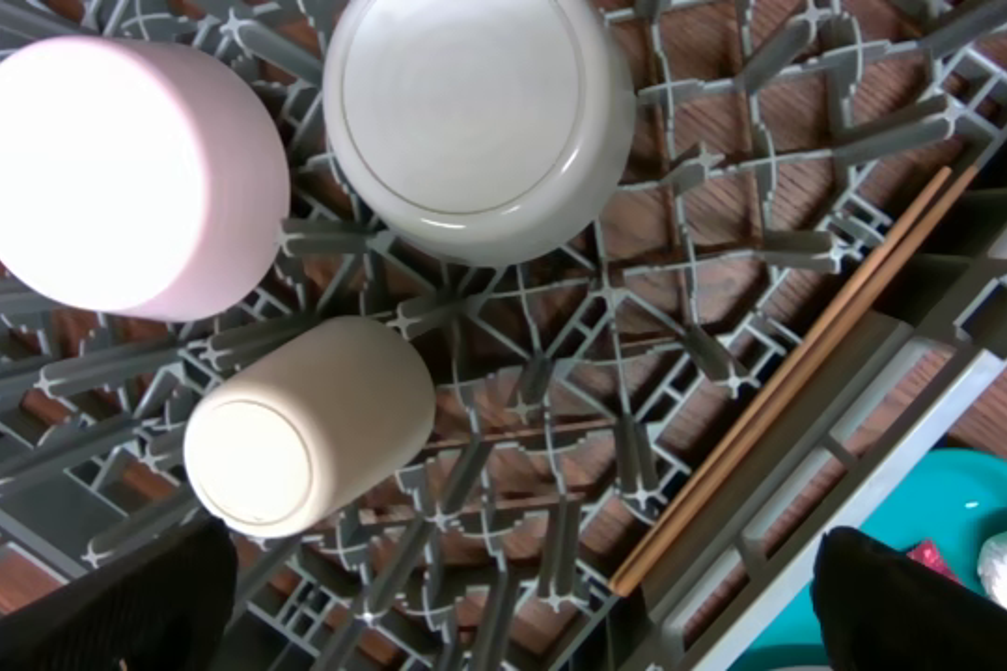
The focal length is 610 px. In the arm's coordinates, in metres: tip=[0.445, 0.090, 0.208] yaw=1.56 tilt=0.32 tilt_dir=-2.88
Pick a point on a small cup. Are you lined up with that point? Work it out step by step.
Small cup: pixel (316, 422)
Spot straight below the gripper: (561, 348)
Offset right in the image ≈ -0.079 m
Offset up in the image ≈ -0.011 m
Image right, in the arm's axes = (cos(yaw), sin(yaw)) = (cos(1.56), sin(1.56)) = (0.011, 1.000)
Image up, in the arm's axes = (-sin(yaw), cos(yaw)) = (-1.000, 0.011)
Move = offset right · image right + offset up · image up = -0.079 · (0.011, 1.000) + (-0.011) · (-1.000, 0.011) = (0.010, -0.079) m
Target = tip + move = (0.445, 0.090) + (0.010, -0.079) = (0.455, 0.011) m
Length of the move = √(0.010² + (-0.079)²) = 0.080 m
Lined up (within 0.02 m)? 0.080 ≥ 0.02, so no
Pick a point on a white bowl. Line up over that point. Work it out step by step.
White bowl: pixel (478, 90)
Spot straight below the gripper: (561, 348)
Offset right in the image ≈ -0.027 m
Offset up in the image ≈ 0.099 m
Image right, in the arm's axes = (cos(yaw), sin(yaw)) = (cos(1.56), sin(1.56)) = (0.011, 1.000)
Image up, in the arm's axes = (-sin(yaw), cos(yaw)) = (-1.000, 0.011)
Move = offset right · image right + offset up · image up = -0.027 · (0.011, 1.000) + 0.099 · (-1.000, 0.011) = (-0.099, -0.026) m
Target = tip + move = (0.445, 0.090) + (-0.099, -0.026) = (0.346, 0.064) m
Length of the move = √((-0.099)² + (-0.026)²) = 0.102 m
Lined up to begin with (within 0.02 m)? 0.102 ≥ 0.02, so no
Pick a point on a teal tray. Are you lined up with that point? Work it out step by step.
Teal tray: pixel (966, 496)
Spot straight below the gripper: (561, 348)
Offset right in the image ≈ 0.199 m
Offset up in the image ≈ -0.069 m
Image right, in the arm's axes = (cos(yaw), sin(yaw)) = (cos(1.56), sin(1.56)) = (0.011, 1.000)
Image up, in the arm's axes = (-sin(yaw), cos(yaw)) = (-1.000, 0.011)
Move = offset right · image right + offset up · image up = 0.199 · (0.011, 1.000) + (-0.069) · (-1.000, 0.011) = (0.071, 0.198) m
Target = tip + move = (0.445, 0.090) + (0.071, 0.198) = (0.516, 0.288) m
Length of the move = √(0.071² + 0.198²) = 0.210 m
Lined up (within 0.02 m)? 0.210 ≥ 0.02, so no
